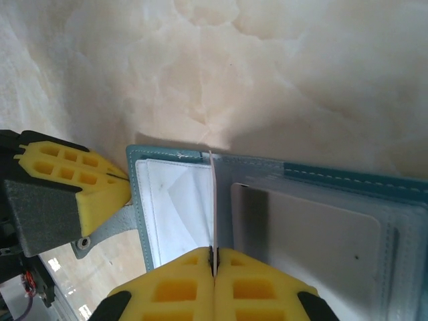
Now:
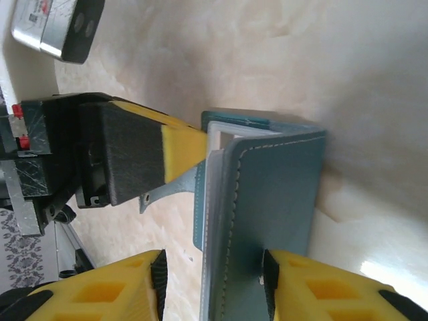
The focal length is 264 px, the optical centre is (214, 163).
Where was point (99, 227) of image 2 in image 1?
hidden
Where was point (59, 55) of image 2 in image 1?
moved
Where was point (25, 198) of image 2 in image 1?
out of view
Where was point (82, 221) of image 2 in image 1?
hidden
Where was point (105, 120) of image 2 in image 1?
out of view
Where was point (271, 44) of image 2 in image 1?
[187, 124]
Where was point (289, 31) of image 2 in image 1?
[203, 122]
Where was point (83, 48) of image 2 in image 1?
moved
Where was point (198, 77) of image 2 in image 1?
[117, 110]
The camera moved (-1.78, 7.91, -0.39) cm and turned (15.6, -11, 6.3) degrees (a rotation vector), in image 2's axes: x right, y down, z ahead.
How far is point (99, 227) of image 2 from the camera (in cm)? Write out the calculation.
In image 1: hidden, so can't triangulate
Depth by eye ≈ 39.1 cm
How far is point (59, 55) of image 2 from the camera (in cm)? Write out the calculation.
In image 1: it moved, so can't triangulate
Depth by eye ≈ 12.8 cm
